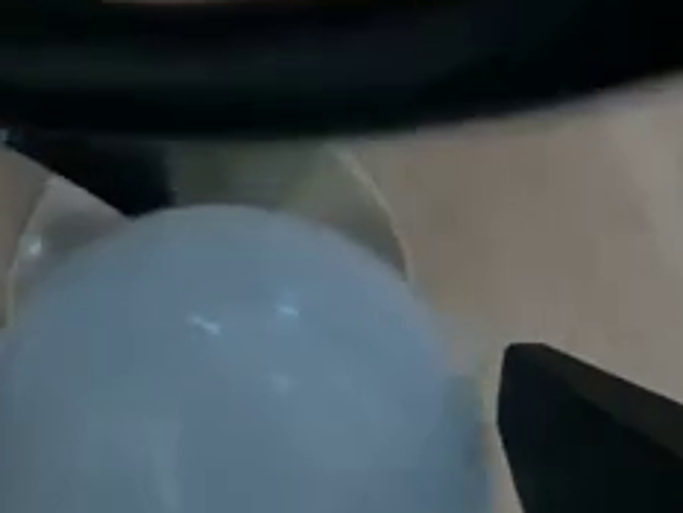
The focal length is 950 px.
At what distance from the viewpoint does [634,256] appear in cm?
25.1

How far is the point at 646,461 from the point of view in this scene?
8.7 centimetres

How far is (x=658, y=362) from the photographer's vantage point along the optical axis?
0.835ft

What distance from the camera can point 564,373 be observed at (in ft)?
0.334

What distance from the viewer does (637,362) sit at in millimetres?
254

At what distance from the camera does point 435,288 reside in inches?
9.68

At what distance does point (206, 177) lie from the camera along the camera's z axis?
0.230 metres
